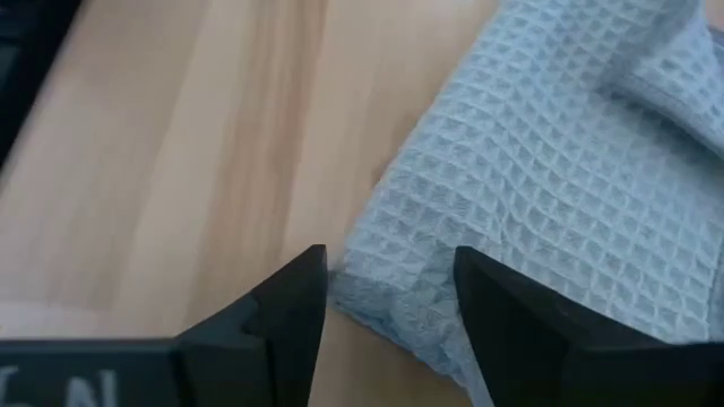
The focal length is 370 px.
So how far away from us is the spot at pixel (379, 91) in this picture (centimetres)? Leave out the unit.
14.2
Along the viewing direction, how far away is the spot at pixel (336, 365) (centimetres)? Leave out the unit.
11.1
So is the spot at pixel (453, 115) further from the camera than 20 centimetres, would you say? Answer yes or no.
no
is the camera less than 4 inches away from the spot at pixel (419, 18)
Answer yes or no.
no
